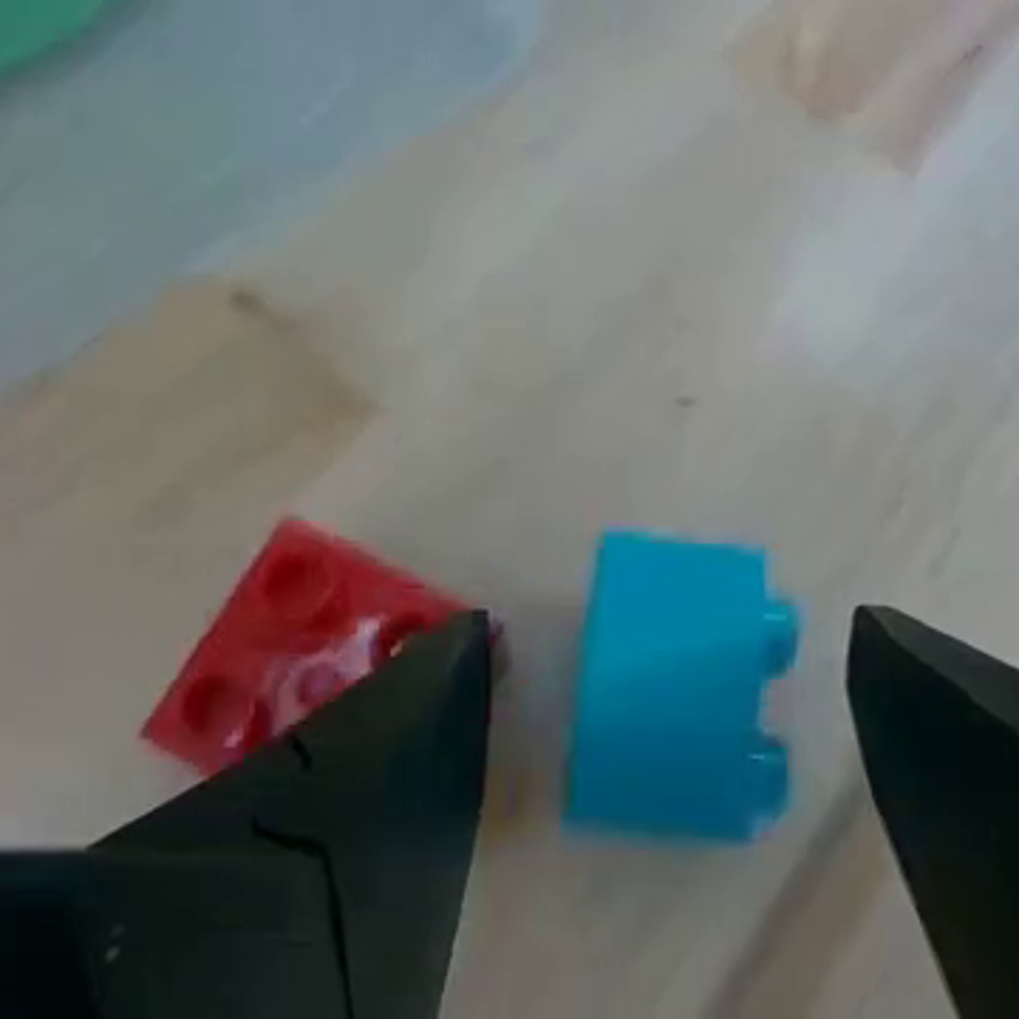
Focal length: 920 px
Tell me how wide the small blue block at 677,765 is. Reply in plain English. Side to side, the width of the small blue block at 677,765 is about 1.9 cm.
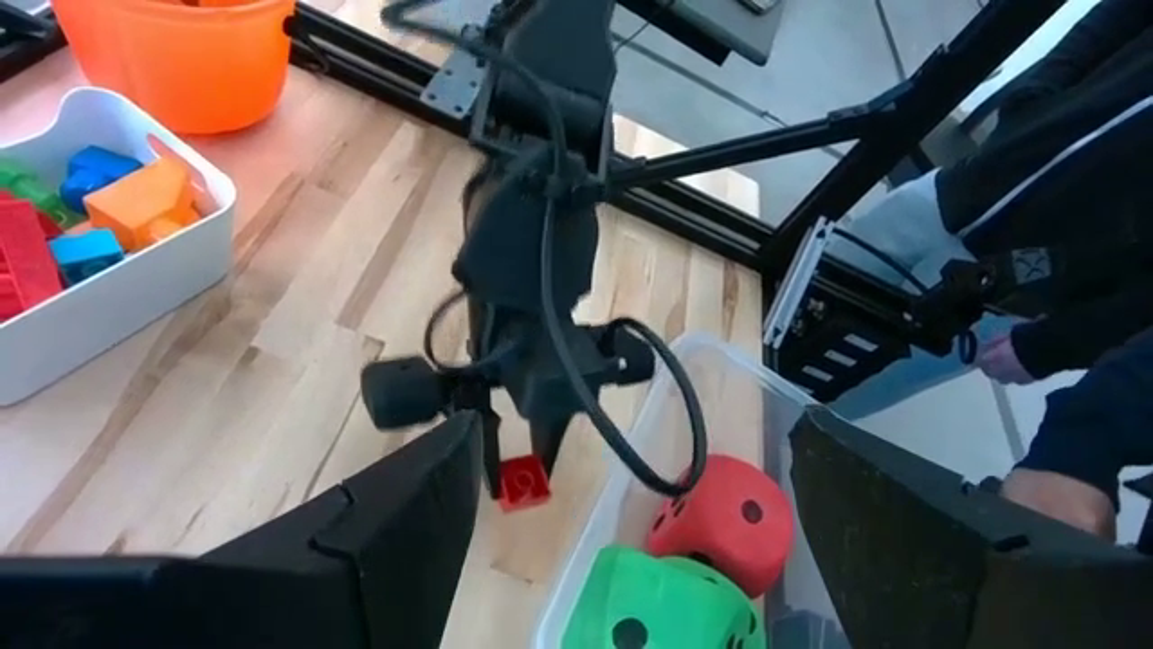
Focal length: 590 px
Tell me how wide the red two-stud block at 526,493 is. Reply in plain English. Side to side, the width of the red two-stud block at 526,493 is about 3.1 cm.
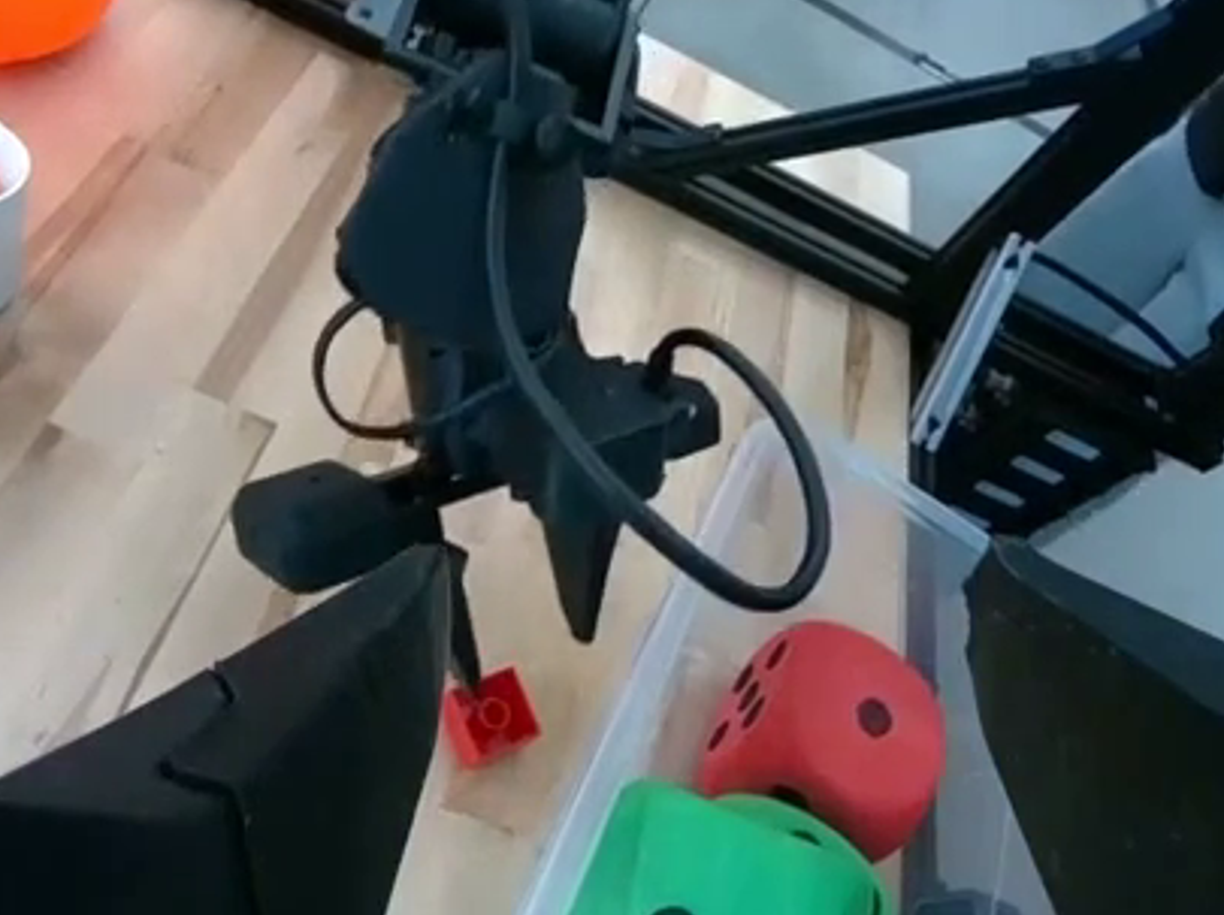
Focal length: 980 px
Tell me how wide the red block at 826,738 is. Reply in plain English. Side to side, the width of the red block at 826,738 is about 9.5 cm.
